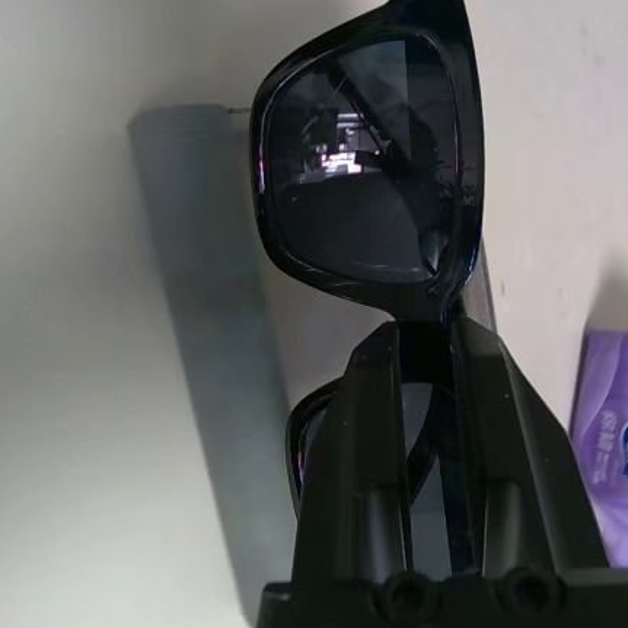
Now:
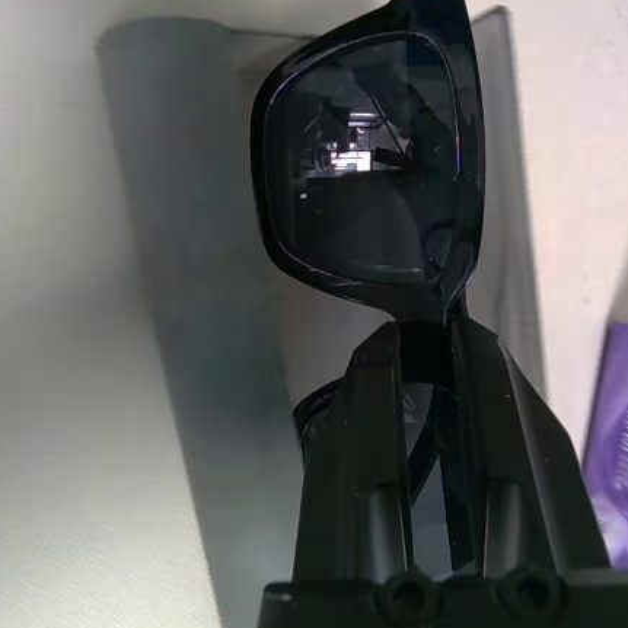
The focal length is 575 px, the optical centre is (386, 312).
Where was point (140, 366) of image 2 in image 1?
[166, 378]
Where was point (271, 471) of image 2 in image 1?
[277, 465]
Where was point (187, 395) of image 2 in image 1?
[204, 402]
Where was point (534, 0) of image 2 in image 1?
[502, 48]
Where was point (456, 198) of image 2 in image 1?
moved
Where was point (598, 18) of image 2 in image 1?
[564, 57]
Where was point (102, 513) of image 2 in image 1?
[137, 500]
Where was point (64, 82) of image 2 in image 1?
[102, 151]
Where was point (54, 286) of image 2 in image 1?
[96, 315]
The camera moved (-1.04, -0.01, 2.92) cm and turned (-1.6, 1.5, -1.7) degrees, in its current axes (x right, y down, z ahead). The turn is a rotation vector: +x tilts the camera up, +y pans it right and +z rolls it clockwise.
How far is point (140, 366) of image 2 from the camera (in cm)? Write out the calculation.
In image 1: (166, 378)
Lens distortion: small
With the camera's turn undone = (166, 378) rotated by (1.6, -1.5, 1.7) degrees = (148, 356)
Shift in y = 356 - 366 = -10 px
Pixels from centre = 356 - 312 = 44 px
Depth = (focal length * move down - pixels from centre * move ahead) / shift = (575 * (-0.01) - 44 * 2.92) / (-10) = (-5.75 - 128.48) / (-10) = -134.23 / (-10) = 13.4 cm
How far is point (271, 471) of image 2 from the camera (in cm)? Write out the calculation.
In image 1: (277, 465)
Lens distortion: small
With the camera's turn undone = (277, 465) rotated by (1.6, -1.5, 1.7) degrees = (258, 445)
Shift in y = 445 - 471 = -26 px
Pixels from centre = 445 - 312 = 133 px
Depth = (focal length * move down - pixels from centre * move ahead) / shift = (575 * (-0.01) - 133 * 2.92) / (-26) = (-5.75 - 388.36) / (-26) = -394.11 / (-26) = 15.2 cm
